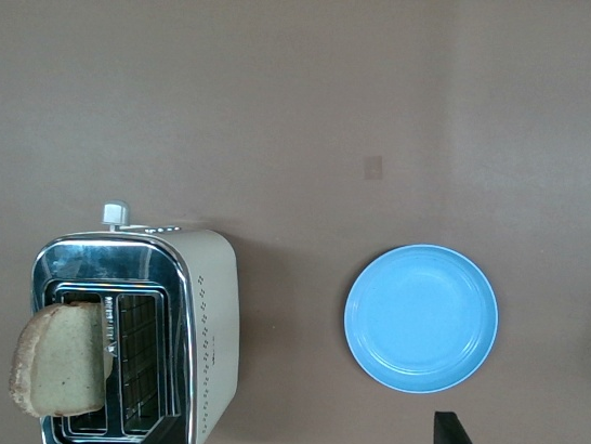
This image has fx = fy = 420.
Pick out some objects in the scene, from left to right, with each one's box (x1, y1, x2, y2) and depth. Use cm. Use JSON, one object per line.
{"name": "bread slice", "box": [10, 302, 106, 417], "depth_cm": 36.2}
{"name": "blue plate", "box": [344, 245, 498, 393], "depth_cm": 56.2}

